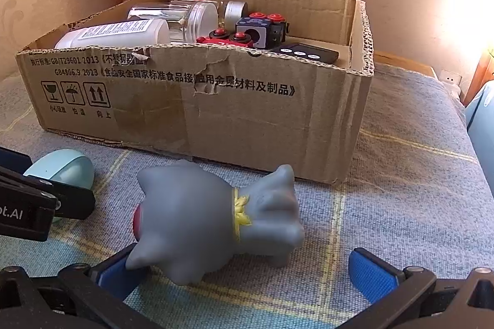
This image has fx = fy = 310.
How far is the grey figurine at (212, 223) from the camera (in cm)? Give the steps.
Physical size ≈ 7.2 cm
Edge pixels: (134, 220), (303, 227)
Size in the image = sqrt((303 - 134)^2 + (227 - 220)^2) = 169 px
Depth = focal length * physical size / size in the image = 310 * 7.2 / 169 = 13.2 cm
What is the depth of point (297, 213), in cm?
12.5
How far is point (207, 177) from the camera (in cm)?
13.1
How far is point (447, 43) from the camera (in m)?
0.847
